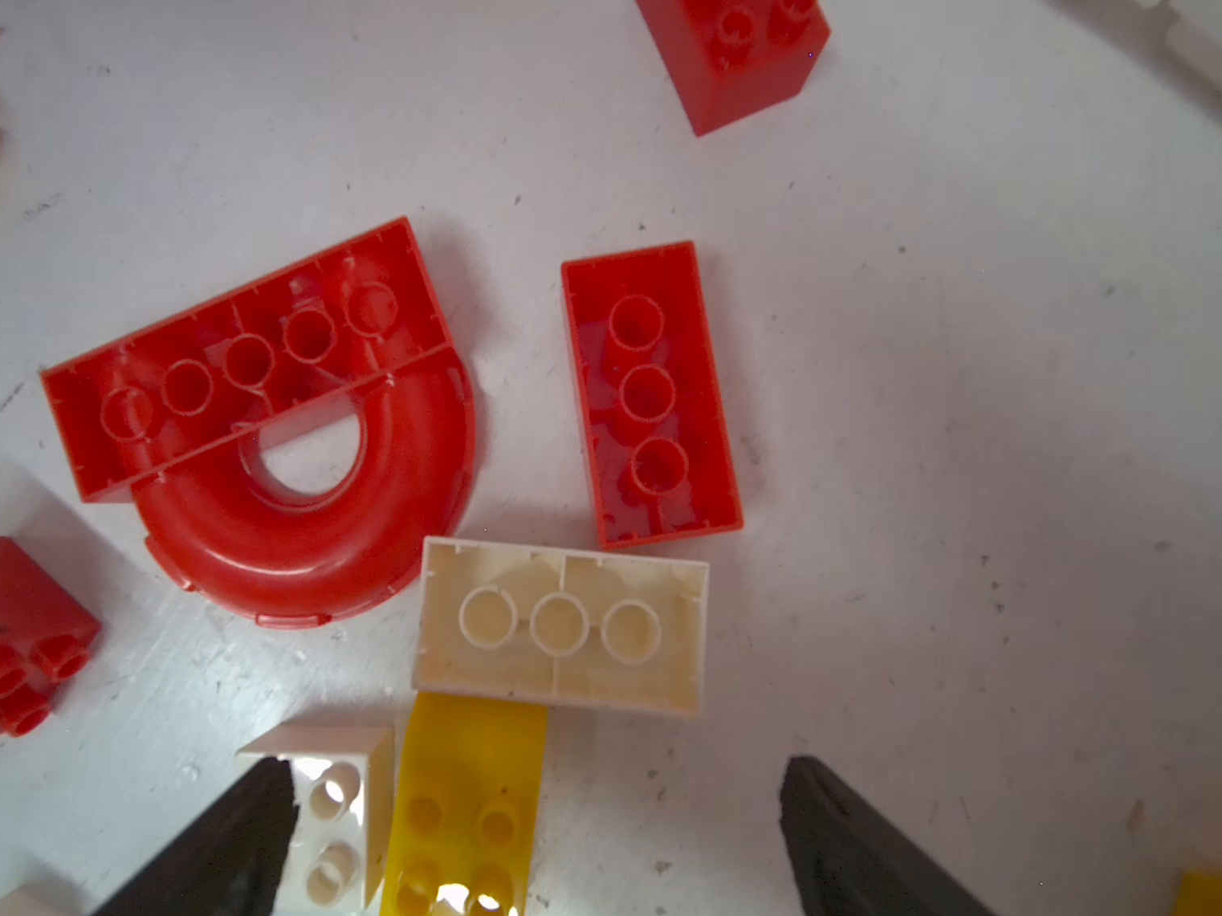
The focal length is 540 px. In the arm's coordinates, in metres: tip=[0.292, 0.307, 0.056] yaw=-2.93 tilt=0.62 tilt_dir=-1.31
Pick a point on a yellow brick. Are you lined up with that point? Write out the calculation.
Yellow brick: pixel (472, 760)
Going straight down, the gripper lands at: (541, 737)
Offset right in the image ≈ -0.017 m
Offset up in the image ≈ -0.006 m
Image right, in the arm's axes = (cos(yaw), sin(yaw)) = (cos(-2.93), sin(-2.93)) = (-0.978, -0.210)
Image up, in the arm's axes = (-sin(yaw), cos(yaw)) = (0.210, -0.978)
Move = offset right × image right + offset up × image up = -0.017 × (-0.978, -0.210) + (-0.006) × (0.210, -0.978) = (0.015, 0.009) m
New position = tip + move = (0.292, 0.307) + (0.015, 0.009) = (0.307, 0.316) m
Distance to move = √(0.015² + 0.009²) = 0.017 m
Lined up (within 0.02 m)? 0.017 < 0.02, so yes
